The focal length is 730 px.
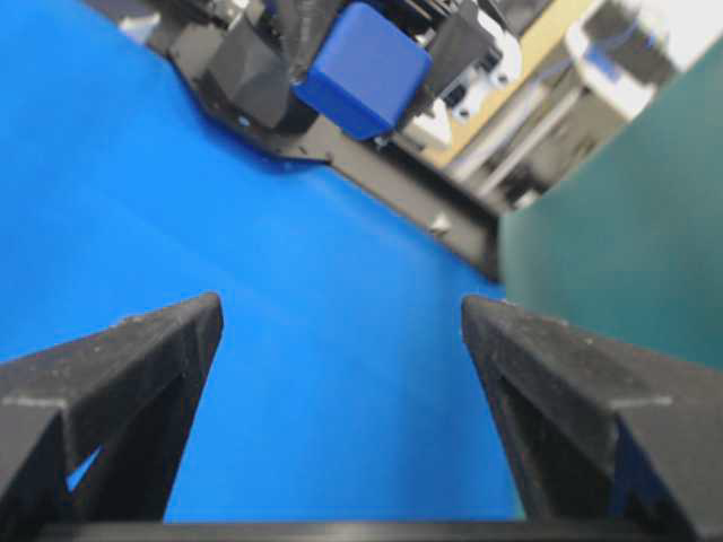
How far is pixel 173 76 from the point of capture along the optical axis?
0.726m

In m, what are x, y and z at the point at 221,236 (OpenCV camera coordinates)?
(-0.114, -0.036, 0.623)

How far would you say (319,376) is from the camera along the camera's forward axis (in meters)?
0.593

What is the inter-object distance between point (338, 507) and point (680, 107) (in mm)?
590

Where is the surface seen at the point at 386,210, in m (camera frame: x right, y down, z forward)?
(0.034, -0.077, 0.821)

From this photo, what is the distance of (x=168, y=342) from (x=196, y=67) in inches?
26.16

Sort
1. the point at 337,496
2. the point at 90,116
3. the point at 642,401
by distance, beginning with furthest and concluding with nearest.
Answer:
the point at 90,116, the point at 337,496, the point at 642,401

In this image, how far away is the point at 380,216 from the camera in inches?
31.52

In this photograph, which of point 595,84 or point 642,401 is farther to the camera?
point 595,84

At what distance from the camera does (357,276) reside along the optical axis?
27.88 inches

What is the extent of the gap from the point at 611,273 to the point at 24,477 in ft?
2.418

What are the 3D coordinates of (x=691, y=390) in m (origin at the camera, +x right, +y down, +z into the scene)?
(0.042, 0.014, 0.092)

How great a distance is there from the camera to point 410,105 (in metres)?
0.329

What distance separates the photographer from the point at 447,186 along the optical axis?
94.7cm

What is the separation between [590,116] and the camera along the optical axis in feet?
9.656

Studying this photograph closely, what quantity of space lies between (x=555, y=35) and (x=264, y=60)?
1.858 metres

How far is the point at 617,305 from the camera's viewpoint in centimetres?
71.6

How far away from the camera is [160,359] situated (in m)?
0.116

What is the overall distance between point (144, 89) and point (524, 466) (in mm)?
637

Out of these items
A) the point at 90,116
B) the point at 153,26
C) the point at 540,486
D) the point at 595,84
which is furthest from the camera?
the point at 595,84

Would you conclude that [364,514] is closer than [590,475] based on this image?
No

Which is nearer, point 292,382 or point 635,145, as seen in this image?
point 292,382

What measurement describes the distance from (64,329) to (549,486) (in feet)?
1.350
